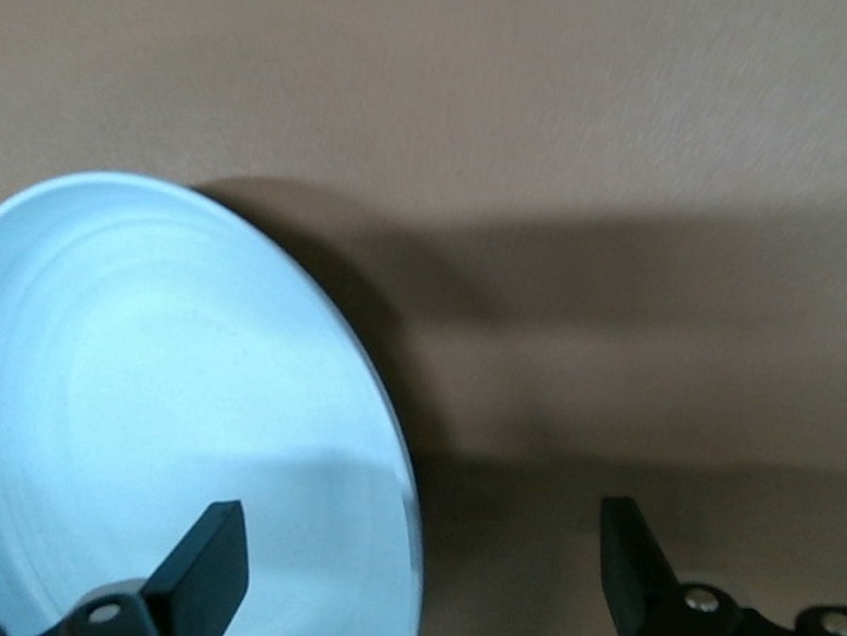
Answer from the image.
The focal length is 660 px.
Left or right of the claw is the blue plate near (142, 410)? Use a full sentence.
Horizontally, the blue plate near (142, 410) is offset from the gripper to the left.

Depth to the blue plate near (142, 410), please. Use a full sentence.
From where the picture was taken, the blue plate near (142, 410) is about 22.6 cm away.

